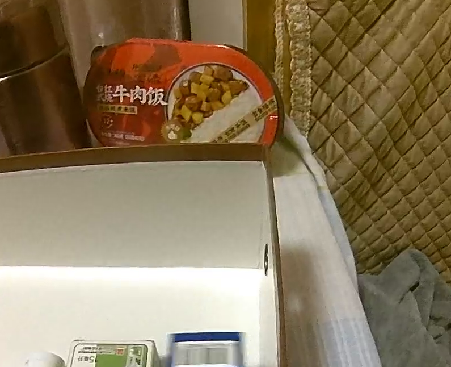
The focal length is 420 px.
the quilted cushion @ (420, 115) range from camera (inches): 20
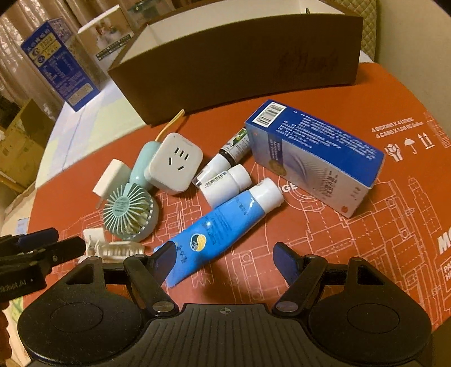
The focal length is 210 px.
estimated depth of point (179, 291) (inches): 7
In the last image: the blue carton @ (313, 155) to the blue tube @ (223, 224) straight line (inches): 4
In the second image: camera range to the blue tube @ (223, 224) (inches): 7
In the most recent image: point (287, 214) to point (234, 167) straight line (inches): 3
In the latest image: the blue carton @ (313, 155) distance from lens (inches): 6
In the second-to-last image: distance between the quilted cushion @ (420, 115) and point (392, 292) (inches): 9
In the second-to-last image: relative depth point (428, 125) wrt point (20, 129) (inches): 5
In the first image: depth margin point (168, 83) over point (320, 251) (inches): 2
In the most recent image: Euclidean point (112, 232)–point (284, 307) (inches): 8
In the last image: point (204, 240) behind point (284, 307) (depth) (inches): 5
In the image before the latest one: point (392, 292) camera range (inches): 21
